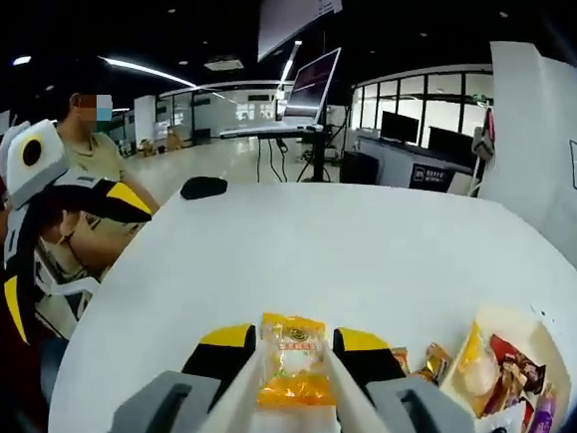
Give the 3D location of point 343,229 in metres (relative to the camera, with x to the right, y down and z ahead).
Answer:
(0.080, 0.019, 0.299)

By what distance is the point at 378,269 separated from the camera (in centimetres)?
22.0

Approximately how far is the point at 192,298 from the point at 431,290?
25.0cm

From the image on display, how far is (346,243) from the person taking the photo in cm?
26.6

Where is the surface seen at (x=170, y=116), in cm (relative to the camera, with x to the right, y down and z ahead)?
(-323.8, -284.6, 469.5)

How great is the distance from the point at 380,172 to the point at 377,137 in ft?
2.24

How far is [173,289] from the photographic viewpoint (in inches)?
7.05

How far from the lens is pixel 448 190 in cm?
172.8

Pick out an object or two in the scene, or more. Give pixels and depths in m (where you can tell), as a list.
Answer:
- person (90, 153)
- white table (359, 252): 0.250 m
- cream container (506, 322)
- yellow snack packet (294, 367): 0.105 m

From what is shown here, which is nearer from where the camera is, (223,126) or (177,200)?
(177,200)

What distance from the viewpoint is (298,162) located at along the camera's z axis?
14.363ft

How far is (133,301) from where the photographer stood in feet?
0.51

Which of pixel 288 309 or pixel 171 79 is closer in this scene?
pixel 288 309

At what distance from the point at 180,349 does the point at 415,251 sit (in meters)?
0.30

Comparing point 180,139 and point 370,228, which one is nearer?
point 370,228

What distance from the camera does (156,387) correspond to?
40 mm

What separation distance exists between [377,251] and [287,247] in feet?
0.38

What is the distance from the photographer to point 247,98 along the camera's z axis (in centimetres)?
502.3
